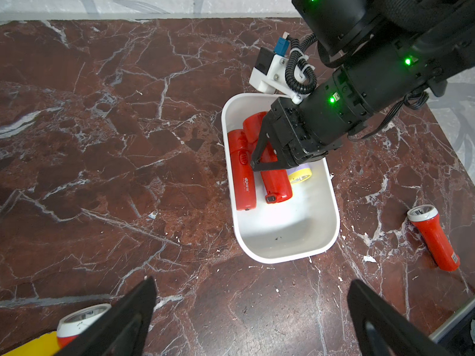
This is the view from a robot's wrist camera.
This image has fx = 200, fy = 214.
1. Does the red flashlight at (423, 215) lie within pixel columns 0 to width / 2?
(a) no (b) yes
(a)
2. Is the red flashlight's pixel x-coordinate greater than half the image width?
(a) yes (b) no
(a)
